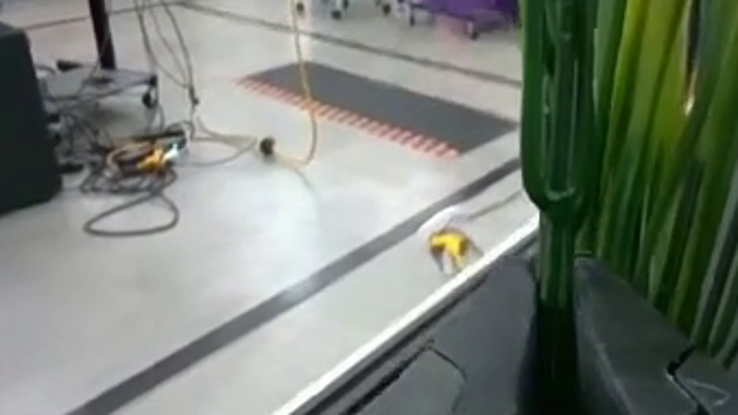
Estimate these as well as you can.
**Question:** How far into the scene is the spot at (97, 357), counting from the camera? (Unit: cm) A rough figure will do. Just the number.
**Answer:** 182

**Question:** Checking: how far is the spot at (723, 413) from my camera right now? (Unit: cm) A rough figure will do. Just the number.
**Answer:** 6

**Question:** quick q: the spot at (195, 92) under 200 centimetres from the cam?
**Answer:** no

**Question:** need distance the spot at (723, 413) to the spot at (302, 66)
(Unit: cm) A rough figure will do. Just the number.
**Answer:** 383

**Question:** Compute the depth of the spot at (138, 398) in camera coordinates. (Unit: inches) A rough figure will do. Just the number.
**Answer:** 66

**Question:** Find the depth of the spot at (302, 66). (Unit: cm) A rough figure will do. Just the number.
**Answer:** 380

